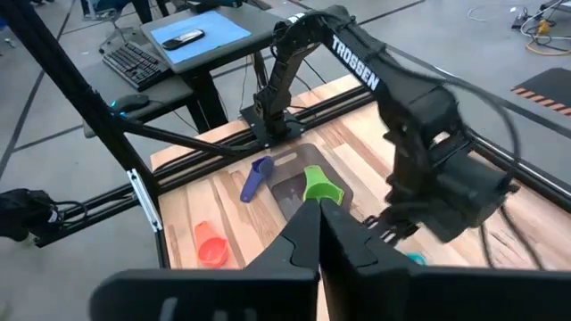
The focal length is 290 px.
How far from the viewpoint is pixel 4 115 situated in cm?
302.8

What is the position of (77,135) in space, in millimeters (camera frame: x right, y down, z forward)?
(-1896, -215, 2559)

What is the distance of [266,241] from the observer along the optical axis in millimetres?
604

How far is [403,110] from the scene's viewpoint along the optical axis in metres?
0.329

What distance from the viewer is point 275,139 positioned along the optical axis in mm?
794

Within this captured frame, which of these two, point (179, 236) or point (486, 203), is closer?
point (486, 203)

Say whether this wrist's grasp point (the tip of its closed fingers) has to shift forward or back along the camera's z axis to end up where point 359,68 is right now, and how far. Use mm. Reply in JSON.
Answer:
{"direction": "forward", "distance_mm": 264}

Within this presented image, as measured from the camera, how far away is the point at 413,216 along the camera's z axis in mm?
411

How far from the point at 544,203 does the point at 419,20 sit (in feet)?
10.291

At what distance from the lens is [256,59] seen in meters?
1.561

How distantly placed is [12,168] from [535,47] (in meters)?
4.465

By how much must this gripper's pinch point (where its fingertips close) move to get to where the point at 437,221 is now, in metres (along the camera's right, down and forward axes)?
(0.189, 0.064, 0.278)

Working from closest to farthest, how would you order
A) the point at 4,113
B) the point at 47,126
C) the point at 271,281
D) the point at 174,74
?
the point at 271,281 → the point at 174,74 → the point at 47,126 → the point at 4,113

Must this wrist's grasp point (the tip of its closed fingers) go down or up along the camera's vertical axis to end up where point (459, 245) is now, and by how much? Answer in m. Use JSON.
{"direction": "down", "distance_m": 0.140}

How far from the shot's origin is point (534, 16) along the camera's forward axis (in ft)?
8.651

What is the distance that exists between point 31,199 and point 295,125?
64.3 centimetres

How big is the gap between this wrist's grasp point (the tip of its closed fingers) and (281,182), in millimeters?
602

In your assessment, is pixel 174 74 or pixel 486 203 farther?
pixel 174 74

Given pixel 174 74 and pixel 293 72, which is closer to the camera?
pixel 293 72

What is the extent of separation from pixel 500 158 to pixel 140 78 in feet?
3.674

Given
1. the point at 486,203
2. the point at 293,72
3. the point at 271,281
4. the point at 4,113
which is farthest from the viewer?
the point at 4,113

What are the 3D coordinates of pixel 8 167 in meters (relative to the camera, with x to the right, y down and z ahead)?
(-2.339, 0.060, 2.384)

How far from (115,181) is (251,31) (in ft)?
5.284

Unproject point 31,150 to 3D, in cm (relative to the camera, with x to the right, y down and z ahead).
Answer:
(-226.9, -8.6, 251.8)

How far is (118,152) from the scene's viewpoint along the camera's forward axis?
615 mm

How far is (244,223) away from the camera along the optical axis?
0.644 meters

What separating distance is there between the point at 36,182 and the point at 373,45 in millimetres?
2748
